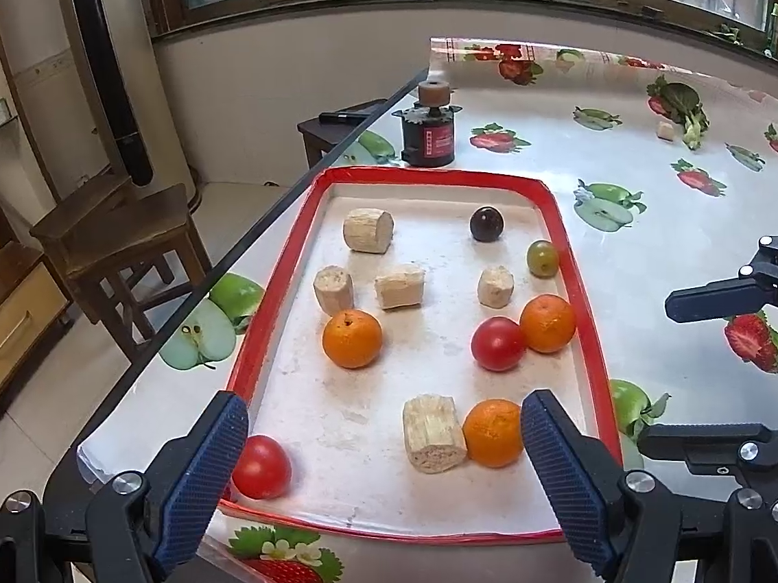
Is the red tomato at <497, 345> less than 6cm in width?
1: Yes
2: No
Answer:
1
Pretend the robot grabs the red-rimmed white tray at <337, 419> and brings it to the green fruit at <204, 339>. Does the gripper carry it left or right in the frame?
1: left
2: right
Answer:
1
So in this shot, is the red-rimmed white tray at <337, 419> right or left of the red tomato at <497, 345>?
1: left
2: right
Answer:
1
left or right: which way does the cork lid go to reach the green fruit at <204, 339>?
1: right
2: left
Answer:
2
